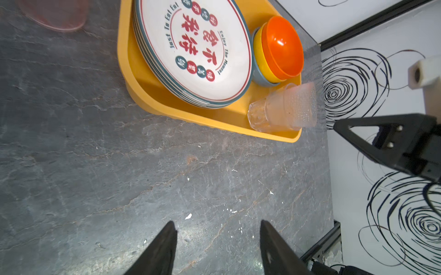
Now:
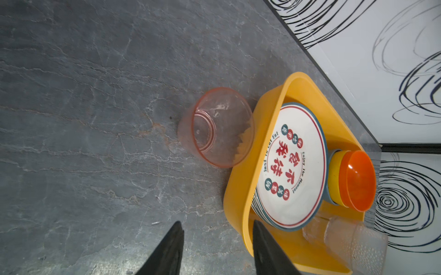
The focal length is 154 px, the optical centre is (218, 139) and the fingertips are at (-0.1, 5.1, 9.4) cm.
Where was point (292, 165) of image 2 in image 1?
[209, 44]
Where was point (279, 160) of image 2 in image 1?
[190, 37]
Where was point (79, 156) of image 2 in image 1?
out of view
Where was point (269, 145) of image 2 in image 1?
[169, 18]
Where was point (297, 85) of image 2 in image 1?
out of view
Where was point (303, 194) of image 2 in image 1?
[232, 75]
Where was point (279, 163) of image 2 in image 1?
[191, 41]
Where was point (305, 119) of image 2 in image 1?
out of view
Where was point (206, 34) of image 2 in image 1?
out of view
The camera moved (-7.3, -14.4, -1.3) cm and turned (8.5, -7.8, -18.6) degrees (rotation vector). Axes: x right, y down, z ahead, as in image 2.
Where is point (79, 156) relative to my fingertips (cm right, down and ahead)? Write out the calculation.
In image 1: out of view, so can't triangulate
Depth by eye ≈ 15.4 cm
Right of the camera ≈ -13.9 cm
Down from the camera ≈ 1.5 cm
Offset = (right, down, depth) - fingertips = (-13.9, 1.5, 15.4) - (-0.1, 5.1, 9.4) = (-13.8, -3.6, 6.0) cm
Between the fingers? no
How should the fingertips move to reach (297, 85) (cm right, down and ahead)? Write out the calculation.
In image 1: out of view, so can't triangulate
Depth by eye ≈ 24.1 cm
Right of the camera ≈ 12.3 cm
Down from the camera ≈ -8.0 cm
Offset = (right, down, depth) - fingertips = (12.3, -8.0, 24.1) - (-0.1, 5.1, 9.4) = (12.4, -13.1, 14.7) cm
Between the fingers? no
